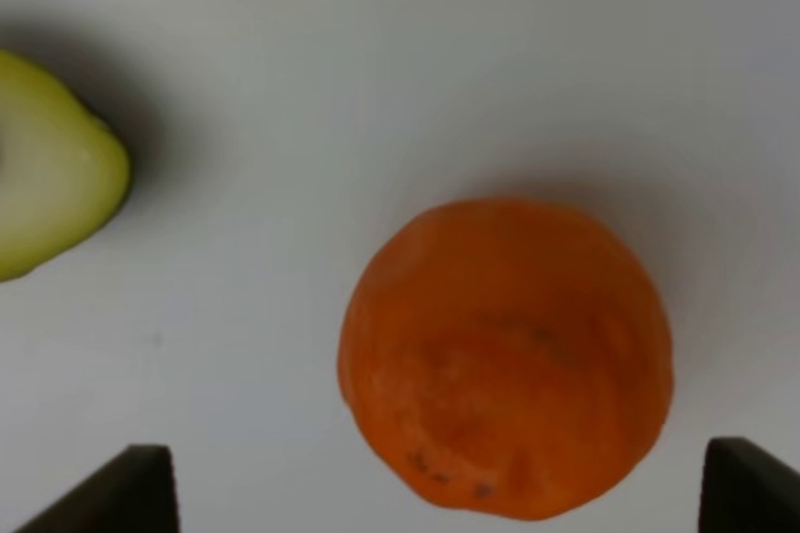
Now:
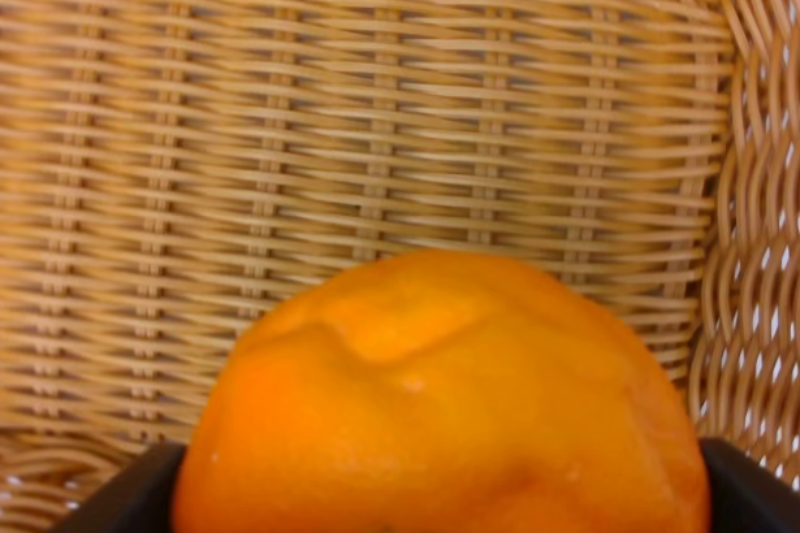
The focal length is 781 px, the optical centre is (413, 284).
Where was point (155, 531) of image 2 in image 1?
moved
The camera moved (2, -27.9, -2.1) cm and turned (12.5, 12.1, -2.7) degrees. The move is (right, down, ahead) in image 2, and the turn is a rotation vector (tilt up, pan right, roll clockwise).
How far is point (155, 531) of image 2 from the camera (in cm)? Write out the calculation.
In image 1: it moved, so can't triangulate
Depth by eye ~ 10.7 cm
